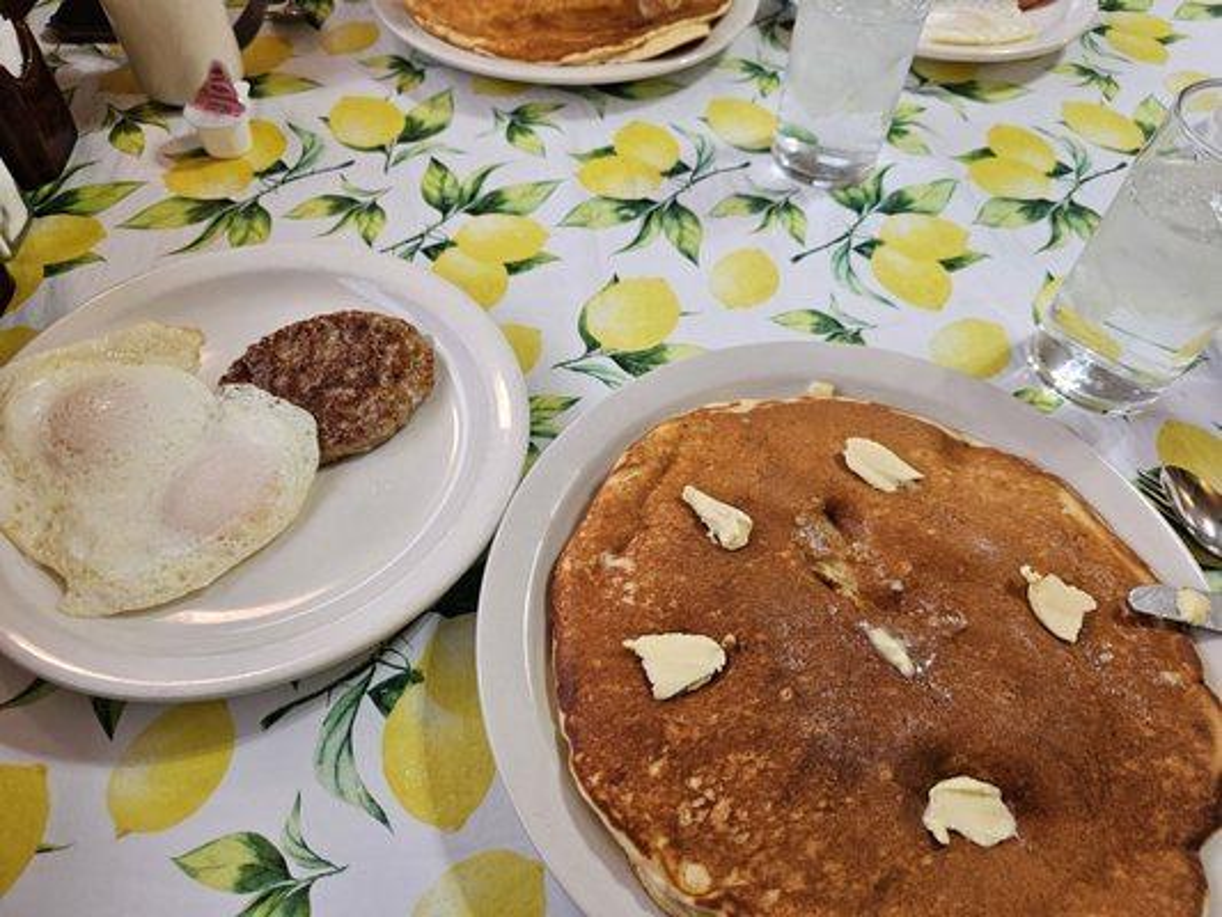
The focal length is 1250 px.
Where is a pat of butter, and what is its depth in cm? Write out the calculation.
Location: (677, 661)
Edge pixels: (624, 647), (723, 663)
Span in pixels = sqrt((723 - 624)^2 + (663 - 647)^2) = 100 px
Physical span: about 4.2 cm
Depth = focal length * physical span / span in pixels = 1250 * 4.2 / 100 = 52.5 cm
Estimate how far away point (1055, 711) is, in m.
0.52
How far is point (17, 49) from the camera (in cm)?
75.2
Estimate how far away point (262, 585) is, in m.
0.58
